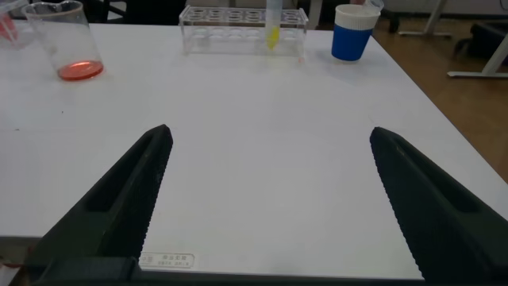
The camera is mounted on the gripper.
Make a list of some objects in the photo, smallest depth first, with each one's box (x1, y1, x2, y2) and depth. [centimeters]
glass beaker: [23, 1, 103, 81], 37.7 cm
blue and white cup: [332, 4, 380, 62], 44.5 cm
plastic test tube: [265, 0, 283, 50], 47.5 cm

